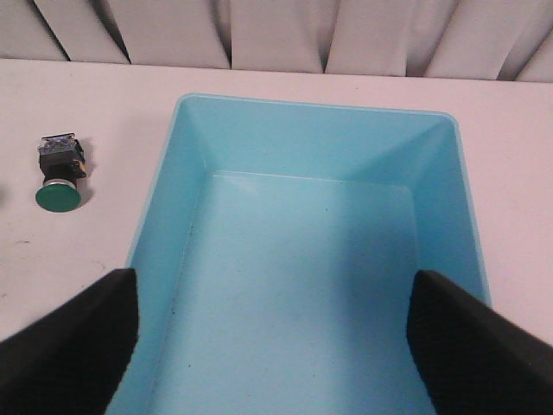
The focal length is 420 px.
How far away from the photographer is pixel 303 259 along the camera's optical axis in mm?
395

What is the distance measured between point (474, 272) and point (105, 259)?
314 millimetres

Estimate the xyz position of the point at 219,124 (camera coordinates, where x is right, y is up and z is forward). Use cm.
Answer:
(-5.0, 6.8, 39.5)

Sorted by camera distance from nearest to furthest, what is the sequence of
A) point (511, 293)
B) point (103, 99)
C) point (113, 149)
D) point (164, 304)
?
point (164, 304) < point (511, 293) < point (113, 149) < point (103, 99)

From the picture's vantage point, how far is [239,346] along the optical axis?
1.152 feet

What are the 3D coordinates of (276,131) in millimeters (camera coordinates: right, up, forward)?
(3, 61, 394)

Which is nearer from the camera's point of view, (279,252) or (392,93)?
(279,252)

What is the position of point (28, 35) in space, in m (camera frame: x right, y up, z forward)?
(-0.295, 0.195, 0.516)

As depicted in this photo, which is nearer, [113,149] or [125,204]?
[125,204]

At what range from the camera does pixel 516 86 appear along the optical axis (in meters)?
0.53

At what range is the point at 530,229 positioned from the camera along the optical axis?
0.42 metres

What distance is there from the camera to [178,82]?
0.53 meters

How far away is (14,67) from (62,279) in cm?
31.4

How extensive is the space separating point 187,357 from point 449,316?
0.29m

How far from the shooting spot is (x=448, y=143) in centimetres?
35.8

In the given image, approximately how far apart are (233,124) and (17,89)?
310 millimetres

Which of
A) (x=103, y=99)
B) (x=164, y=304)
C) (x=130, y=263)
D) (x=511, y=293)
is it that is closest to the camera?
(x=130, y=263)

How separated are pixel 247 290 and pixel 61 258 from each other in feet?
0.59

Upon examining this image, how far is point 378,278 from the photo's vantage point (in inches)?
15.17

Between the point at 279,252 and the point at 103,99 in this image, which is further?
the point at 103,99

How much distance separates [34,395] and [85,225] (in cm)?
38.2

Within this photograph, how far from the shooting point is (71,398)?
0.265 ft

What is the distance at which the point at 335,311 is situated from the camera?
14.51 inches
